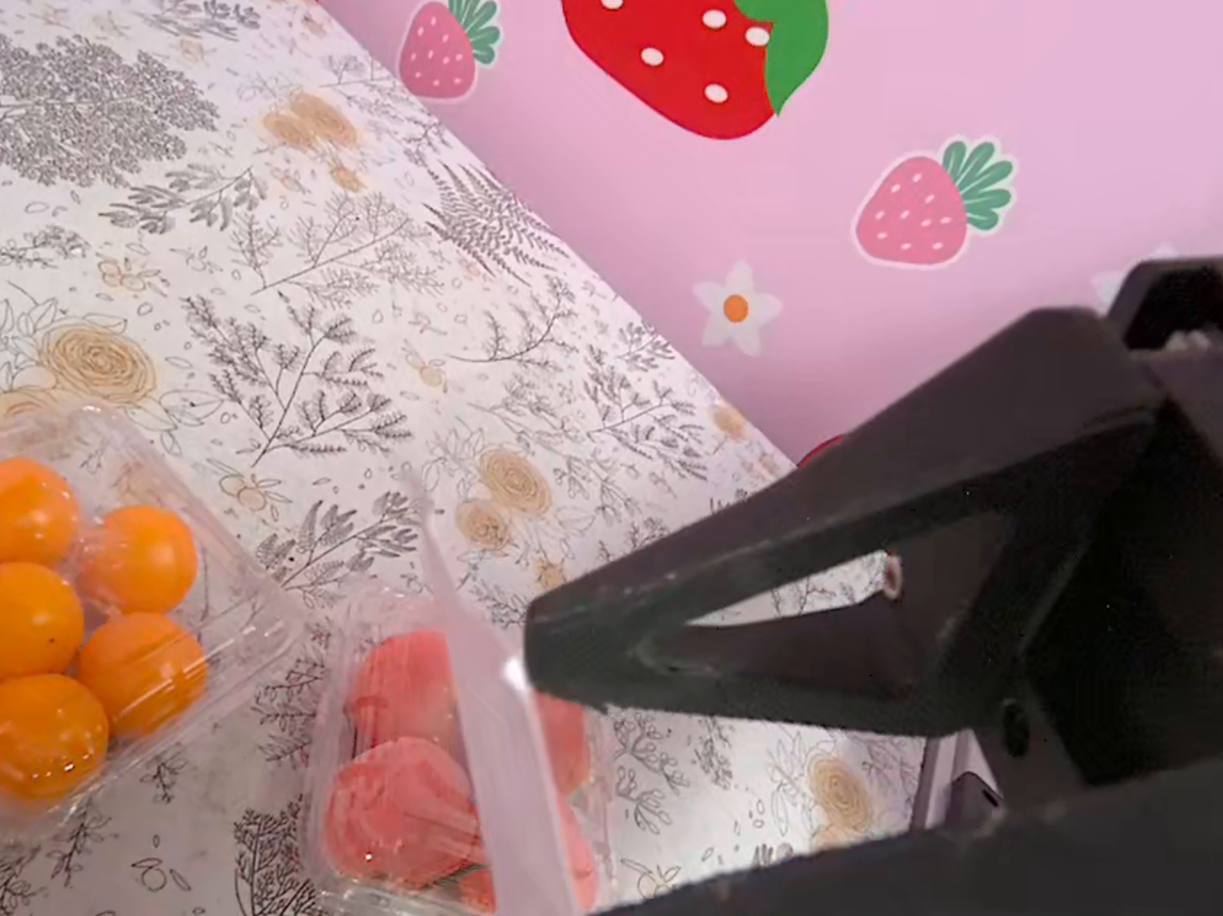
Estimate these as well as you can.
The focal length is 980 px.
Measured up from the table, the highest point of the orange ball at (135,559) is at 40 mm.
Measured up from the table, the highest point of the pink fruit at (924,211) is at 193 mm.
